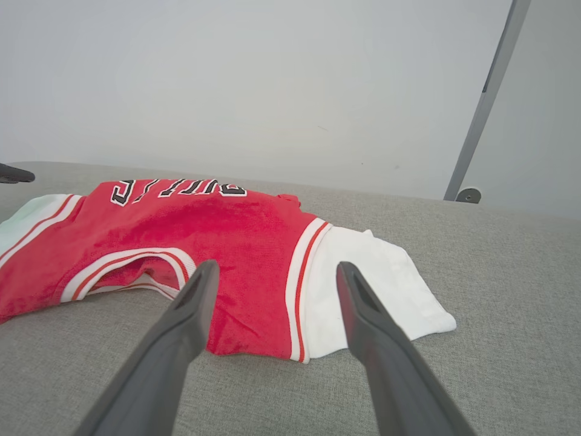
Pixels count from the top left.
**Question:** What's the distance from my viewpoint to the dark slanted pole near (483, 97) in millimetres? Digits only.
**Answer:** 507

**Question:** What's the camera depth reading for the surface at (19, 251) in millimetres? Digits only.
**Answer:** 251

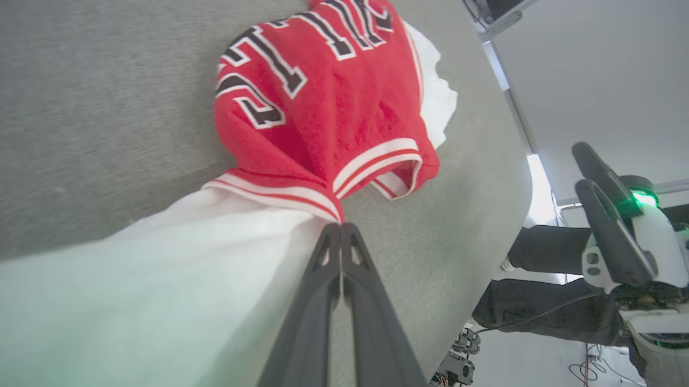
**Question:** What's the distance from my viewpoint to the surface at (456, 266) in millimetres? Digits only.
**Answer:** 311

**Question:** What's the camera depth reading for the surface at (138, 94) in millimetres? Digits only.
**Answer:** 155

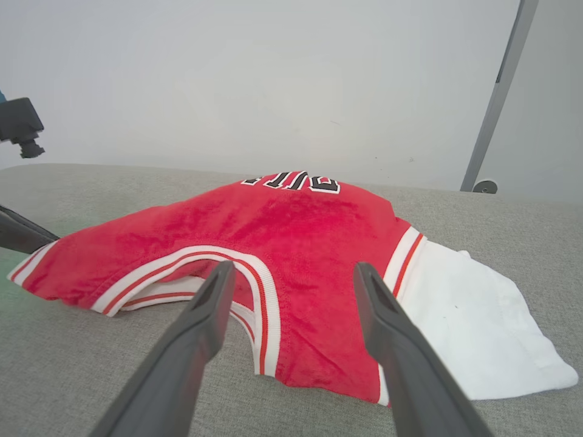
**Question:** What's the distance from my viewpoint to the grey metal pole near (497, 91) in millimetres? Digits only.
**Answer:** 487

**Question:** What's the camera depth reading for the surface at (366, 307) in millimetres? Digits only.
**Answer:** 90

